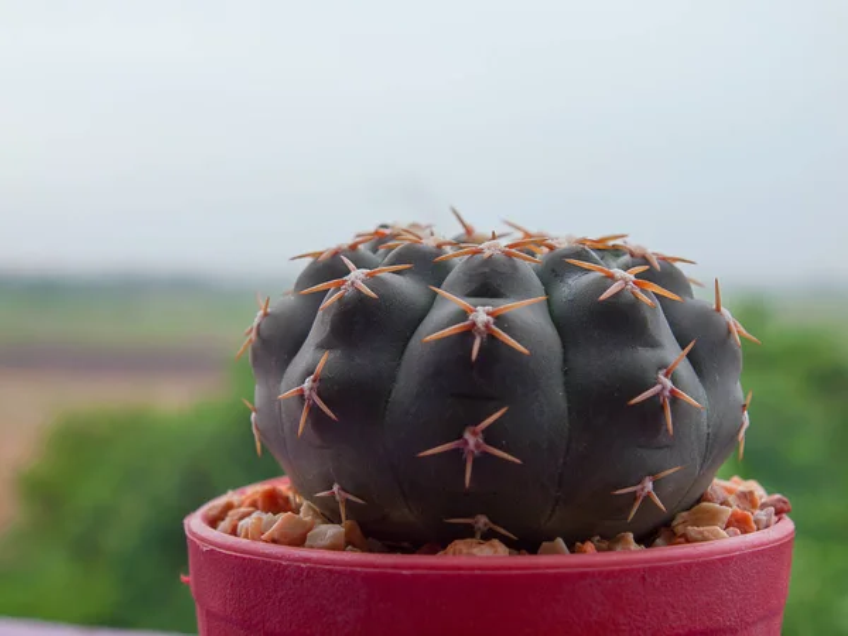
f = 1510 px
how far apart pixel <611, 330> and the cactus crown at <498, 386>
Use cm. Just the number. 1.5
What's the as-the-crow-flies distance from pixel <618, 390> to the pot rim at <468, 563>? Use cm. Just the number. 2.6
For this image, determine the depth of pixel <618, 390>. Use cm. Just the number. 17.0
